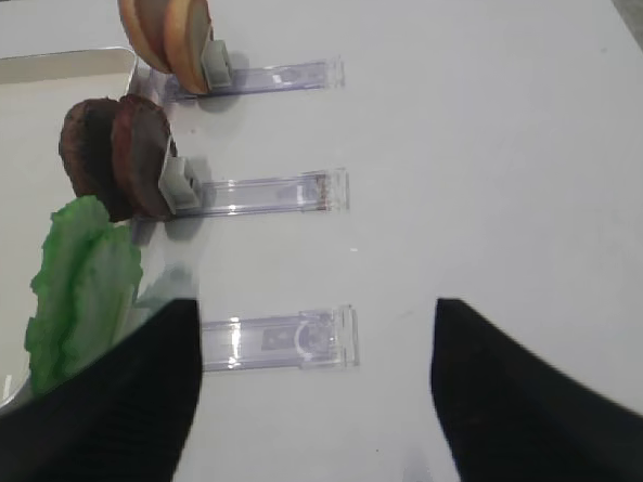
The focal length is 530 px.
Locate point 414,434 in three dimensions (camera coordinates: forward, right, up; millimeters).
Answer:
(310, 53, -111)

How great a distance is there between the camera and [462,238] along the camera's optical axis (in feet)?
1.255

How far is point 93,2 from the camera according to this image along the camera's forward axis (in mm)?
629

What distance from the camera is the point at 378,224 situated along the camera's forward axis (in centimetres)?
39.8

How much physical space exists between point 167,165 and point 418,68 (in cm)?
25.3

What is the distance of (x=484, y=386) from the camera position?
9.2 cm

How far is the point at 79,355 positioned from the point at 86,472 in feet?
0.732

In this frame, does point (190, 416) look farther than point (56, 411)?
Yes

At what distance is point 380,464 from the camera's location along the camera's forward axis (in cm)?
30.3

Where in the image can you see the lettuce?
(81,295)

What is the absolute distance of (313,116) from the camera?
47.4cm

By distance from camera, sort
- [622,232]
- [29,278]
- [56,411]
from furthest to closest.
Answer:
1. [29,278]
2. [622,232]
3. [56,411]

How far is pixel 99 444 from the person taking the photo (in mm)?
70

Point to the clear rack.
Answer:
[283,343]

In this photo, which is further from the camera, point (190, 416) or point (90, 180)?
point (90, 180)

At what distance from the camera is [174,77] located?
1.725 feet

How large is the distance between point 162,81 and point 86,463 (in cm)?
51.2

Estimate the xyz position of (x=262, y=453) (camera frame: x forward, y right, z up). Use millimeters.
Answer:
(313, -34, -123)

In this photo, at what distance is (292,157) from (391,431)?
23.6cm
